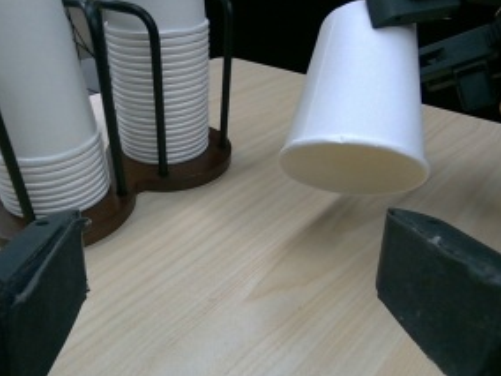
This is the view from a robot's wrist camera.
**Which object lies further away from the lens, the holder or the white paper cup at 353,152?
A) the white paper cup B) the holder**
B) the holder

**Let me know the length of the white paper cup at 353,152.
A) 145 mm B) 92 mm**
B) 92 mm

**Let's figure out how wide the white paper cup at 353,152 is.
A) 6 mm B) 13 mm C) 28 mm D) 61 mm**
D) 61 mm

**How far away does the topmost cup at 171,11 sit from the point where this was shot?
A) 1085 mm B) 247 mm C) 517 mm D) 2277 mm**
B) 247 mm

